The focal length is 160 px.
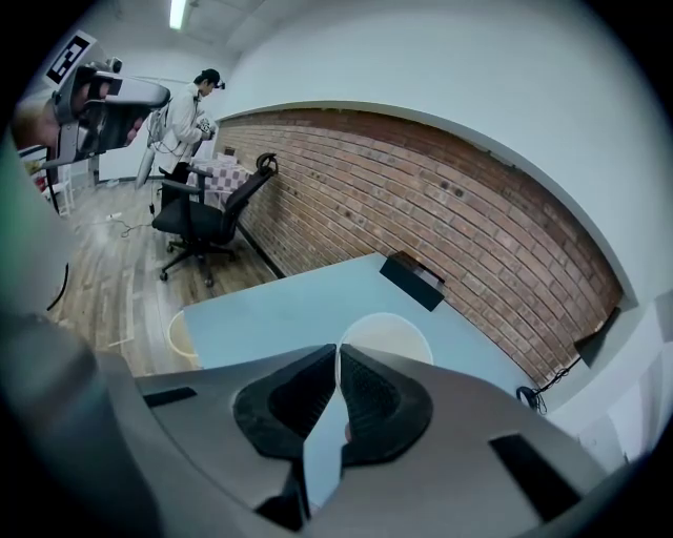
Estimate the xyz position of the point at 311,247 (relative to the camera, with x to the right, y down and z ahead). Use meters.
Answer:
(-0.197, -0.145, 1.135)

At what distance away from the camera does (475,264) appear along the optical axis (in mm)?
573

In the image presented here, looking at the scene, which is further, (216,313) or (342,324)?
(342,324)

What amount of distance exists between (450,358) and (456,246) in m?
0.476

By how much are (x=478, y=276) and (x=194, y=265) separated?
1.976m

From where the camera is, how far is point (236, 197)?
1.009 m

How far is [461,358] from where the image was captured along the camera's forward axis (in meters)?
0.390

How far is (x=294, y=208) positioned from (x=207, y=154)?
350.2cm

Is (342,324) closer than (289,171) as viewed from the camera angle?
Yes

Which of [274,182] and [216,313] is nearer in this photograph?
[216,313]

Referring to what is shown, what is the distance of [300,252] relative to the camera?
122.3cm

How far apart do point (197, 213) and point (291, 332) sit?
4.375 feet

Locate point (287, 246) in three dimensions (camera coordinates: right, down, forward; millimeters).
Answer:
(-436, -179, 1308)

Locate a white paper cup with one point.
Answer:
(386, 334)

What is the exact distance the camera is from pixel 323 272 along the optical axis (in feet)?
1.585

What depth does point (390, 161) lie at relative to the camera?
2.315 ft

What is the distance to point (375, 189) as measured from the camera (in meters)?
0.785

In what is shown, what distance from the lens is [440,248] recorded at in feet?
2.161
